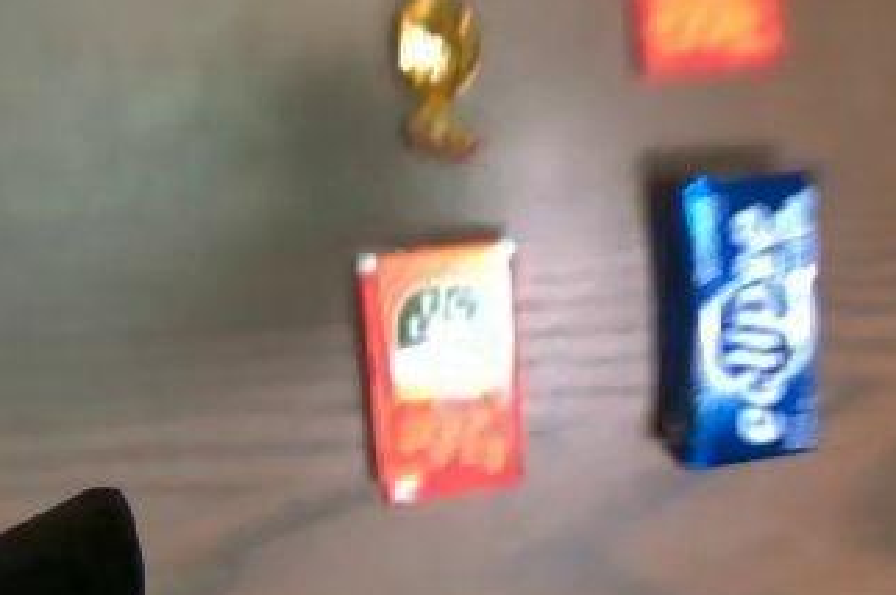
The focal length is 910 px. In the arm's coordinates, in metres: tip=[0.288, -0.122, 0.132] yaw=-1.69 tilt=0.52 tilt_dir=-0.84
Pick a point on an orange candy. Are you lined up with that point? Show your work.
Orange candy: at (441, 365)
Spot straight below the gripper: (398, 325)
Error right in the image ~ 0.011 m
Error up in the image ~ -0.011 m
Image right, in the arm's axes = (cos(yaw), sin(yaw)) = (cos(-1.69), sin(-1.69)) = (-0.119, -0.993)
Image up, in the arm's axes = (-sin(yaw), cos(yaw)) = (0.993, -0.119)
Move = error right * image right + error up * image up = 0.011 * (-0.119, -0.993) + (-0.011) * (0.993, -0.119) = (-0.012, -0.010) m
New position = tip + move = (0.288, -0.122) + (-0.012, -0.010) = (0.276, -0.132) m
Length of the move = sqrt((-0.012)**2 + (-0.010)**2) = 0.016 m
Lined up (within 0.02 m)? 0.016 < 0.02, so yes
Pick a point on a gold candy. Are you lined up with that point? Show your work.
Gold candy: at (429, 40)
Spot straight below the gripper: (398, 325)
Error right in the image ~ 0.010 m
Error up in the image ~ 0.071 m
Image right, in the arm's axes = (cos(yaw), sin(yaw)) = (cos(-1.69), sin(-1.69)) = (-0.119, -0.993)
Image up, in the arm's axes = (-sin(yaw), cos(yaw)) = (0.993, -0.119)
Move = error right * image right + error up * image up = 0.010 * (-0.119, -0.993) + 0.071 * (0.993, -0.119) = (0.069, -0.018) m
New position = tip + move = (0.288, -0.122) + (0.069, -0.018) = (0.357, -0.140) m
Length of the move = sqrt(0.069**2 + (-0.018)**2) = 0.071 m
Lined up (within 0.02 m)? 0.071 >= 0.02, so no
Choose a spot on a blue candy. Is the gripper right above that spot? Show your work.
Blue candy: at (741, 310)
Spot straight below the gripper: (398, 325)
Error right in the image ~ 0.084 m
Error up in the image ~ 0.003 m
Image right, in the arm's axes = (cos(yaw), sin(yaw)) = (cos(-1.69), sin(-1.69)) = (-0.119, -0.993)
Image up, in the arm's axes = (-sin(yaw), cos(yaw)) = (0.993, -0.119)
Move = error right * image right + error up * image up = 0.084 * (-0.119, -0.993) + 0.003 * (0.993, -0.119) = (-0.007, -0.084) m
New position = tip + move = (0.288, -0.122) + (-0.007, -0.084) = (0.281, -0.206) m
Length of the move = sqrt((-0.007)**2 + (-0.084)**2) = 0.084 m
Lined up (within 0.02 m)? 0.084 >= 0.02, so no
